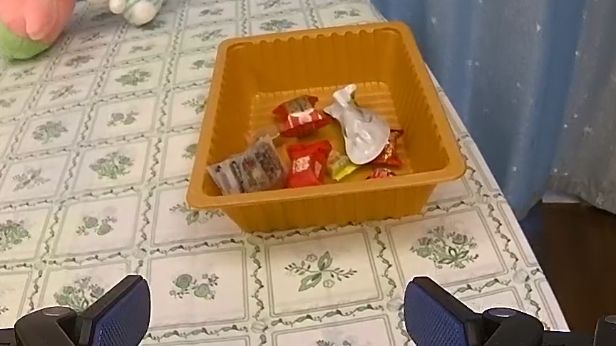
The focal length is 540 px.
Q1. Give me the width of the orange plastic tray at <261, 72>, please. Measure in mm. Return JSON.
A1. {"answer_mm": 214}

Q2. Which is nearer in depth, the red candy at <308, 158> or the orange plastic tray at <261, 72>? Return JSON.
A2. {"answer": "red candy"}

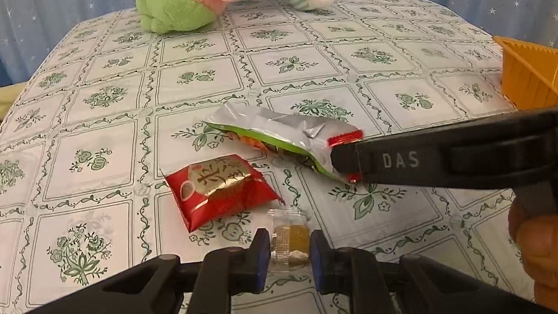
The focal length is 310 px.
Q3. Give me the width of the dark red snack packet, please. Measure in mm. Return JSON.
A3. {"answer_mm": 34}

